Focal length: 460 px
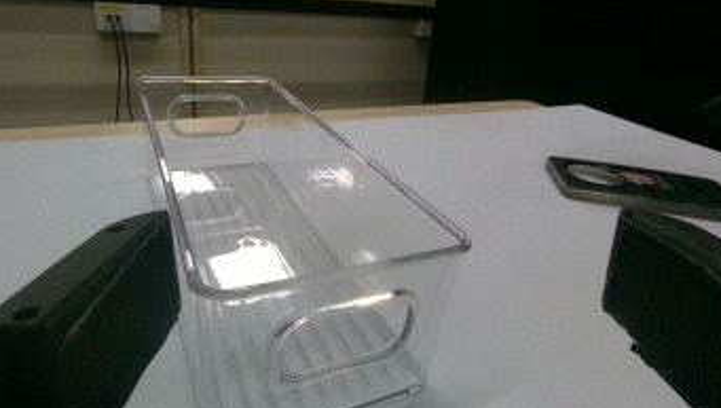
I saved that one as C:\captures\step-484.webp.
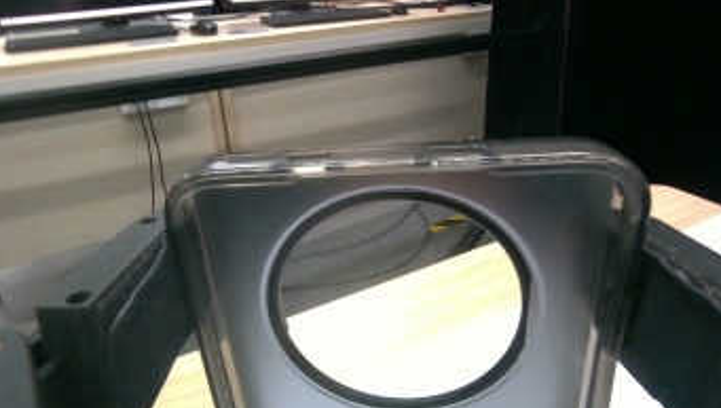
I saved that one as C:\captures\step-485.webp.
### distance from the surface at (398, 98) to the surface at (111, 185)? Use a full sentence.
The distance of the surface at (398, 98) from the surface at (111, 185) is about 103.0cm.

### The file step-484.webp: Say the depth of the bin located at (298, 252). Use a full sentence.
Looking through the camera, the bin located at (298, 252) is about 27.9cm away.

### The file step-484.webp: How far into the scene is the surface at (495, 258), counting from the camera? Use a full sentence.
The camera is separated from the surface at (495, 258) by 30.1cm.

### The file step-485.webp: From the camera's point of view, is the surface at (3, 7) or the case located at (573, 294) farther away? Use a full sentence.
In terms of distance to the camera, between the case located at (573, 294) and the surface at (3, 7) the larger belongs to the surface at (3, 7).

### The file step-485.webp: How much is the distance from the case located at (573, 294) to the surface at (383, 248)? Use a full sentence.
The 3D distance between the case located at (573, 294) and the surface at (383, 248) comes to 166.0cm.

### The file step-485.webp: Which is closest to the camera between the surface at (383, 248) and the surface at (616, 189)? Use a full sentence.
Of the surface at (383, 248) and the surface at (616, 189), the camera is closer to the surface at (616, 189).

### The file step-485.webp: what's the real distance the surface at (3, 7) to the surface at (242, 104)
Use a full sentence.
The distance from the surface at (3, 7) to the surface at (242, 104) is 68.4cm.

